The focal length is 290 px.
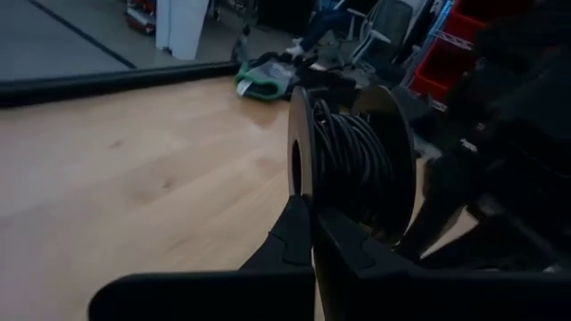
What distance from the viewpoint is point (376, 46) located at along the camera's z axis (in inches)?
118.19

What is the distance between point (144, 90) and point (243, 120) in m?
0.13

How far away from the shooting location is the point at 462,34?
1479mm

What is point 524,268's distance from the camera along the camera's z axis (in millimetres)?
135

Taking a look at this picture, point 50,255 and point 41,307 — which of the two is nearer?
point 41,307

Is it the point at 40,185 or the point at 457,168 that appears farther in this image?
the point at 40,185

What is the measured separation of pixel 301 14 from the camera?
3.68 m

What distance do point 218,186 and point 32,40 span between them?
2.69 m

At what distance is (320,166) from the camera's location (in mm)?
107

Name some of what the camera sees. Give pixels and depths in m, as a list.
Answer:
- black spool (351, 156): 0.110 m

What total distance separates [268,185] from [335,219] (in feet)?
0.70

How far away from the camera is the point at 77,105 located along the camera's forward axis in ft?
0.98

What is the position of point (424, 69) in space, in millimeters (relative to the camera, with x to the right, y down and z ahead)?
(819, -556, 1718)

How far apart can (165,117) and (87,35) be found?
2.79 metres

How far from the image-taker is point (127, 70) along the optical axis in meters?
0.36

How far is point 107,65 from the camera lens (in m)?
2.12

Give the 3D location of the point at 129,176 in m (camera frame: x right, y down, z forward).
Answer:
(-0.136, 0.011, 0.247)

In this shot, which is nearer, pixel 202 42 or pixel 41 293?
pixel 41 293
